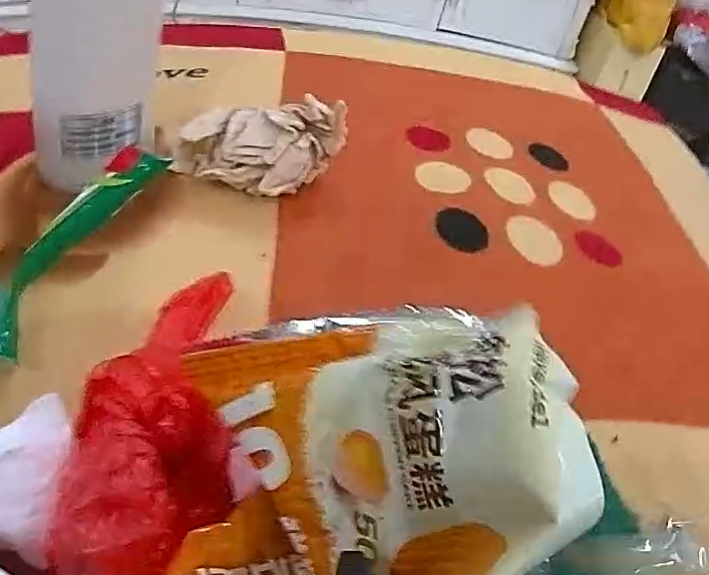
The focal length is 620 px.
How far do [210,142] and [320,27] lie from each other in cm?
145.6

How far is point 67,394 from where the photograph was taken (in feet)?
0.658

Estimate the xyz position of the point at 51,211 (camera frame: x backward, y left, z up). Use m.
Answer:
(-0.271, 0.144, 0.042)

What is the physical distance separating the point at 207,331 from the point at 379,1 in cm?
157.0

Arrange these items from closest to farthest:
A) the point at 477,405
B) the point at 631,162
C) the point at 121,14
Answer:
the point at 477,405
the point at 121,14
the point at 631,162

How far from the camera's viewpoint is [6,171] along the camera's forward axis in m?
0.292

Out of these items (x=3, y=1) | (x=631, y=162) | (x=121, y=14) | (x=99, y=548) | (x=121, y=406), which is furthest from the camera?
(x=3, y=1)

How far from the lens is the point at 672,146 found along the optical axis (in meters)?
0.479

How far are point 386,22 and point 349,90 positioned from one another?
4.451 feet

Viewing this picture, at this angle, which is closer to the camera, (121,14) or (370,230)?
(121,14)

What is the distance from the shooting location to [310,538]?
0.370 ft

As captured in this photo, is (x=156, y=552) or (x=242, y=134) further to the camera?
(x=242, y=134)

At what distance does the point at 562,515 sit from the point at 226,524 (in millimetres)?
74

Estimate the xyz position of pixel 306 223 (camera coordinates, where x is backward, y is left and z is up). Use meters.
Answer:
(-0.288, 0.022, 0.030)

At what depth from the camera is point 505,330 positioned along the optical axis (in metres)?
0.105

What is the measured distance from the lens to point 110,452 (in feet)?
0.454

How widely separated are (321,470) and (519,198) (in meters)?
0.262

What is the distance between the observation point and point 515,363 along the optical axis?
0.098 metres

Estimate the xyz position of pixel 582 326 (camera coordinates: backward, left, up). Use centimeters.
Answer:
(-26.8, -10.3, -1.5)

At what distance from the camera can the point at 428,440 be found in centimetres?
10.0

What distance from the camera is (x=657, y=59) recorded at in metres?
1.594

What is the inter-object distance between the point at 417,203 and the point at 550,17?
1.563 m

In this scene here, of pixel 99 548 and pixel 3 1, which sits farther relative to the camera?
pixel 3 1
